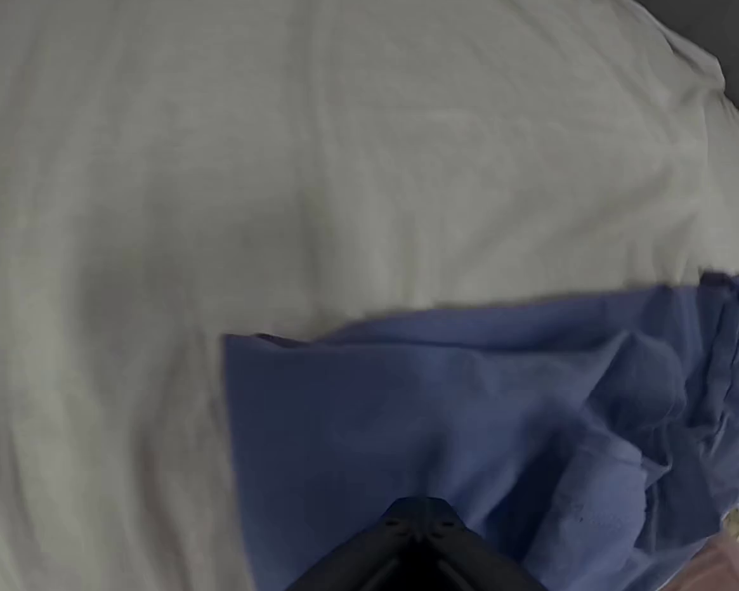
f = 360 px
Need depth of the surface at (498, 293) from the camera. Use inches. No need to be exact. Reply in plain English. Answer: The surface at (498, 293) appears at a camera distance of 7 in.
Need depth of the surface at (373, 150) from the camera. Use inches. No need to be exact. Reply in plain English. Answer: The surface at (373, 150) appears at a camera distance of 7 in.
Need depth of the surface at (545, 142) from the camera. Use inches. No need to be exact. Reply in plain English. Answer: The surface at (545, 142) appears at a camera distance of 9 in.
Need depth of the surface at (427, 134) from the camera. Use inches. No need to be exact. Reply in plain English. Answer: The surface at (427, 134) appears at a camera distance of 8 in.
